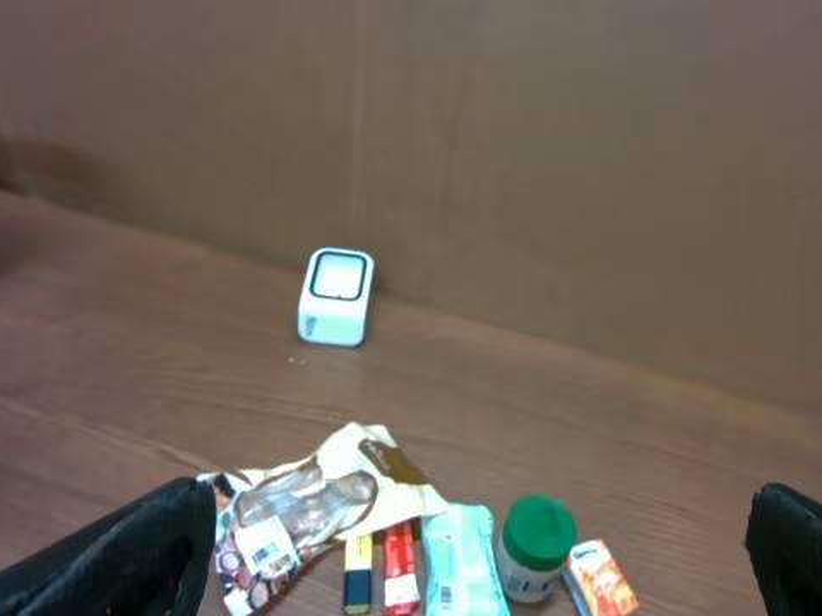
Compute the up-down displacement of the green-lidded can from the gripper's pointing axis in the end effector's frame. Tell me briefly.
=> Move 32.5cm down.
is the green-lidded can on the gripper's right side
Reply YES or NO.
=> YES
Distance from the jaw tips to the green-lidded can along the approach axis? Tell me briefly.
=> About 29.3cm, forward only.
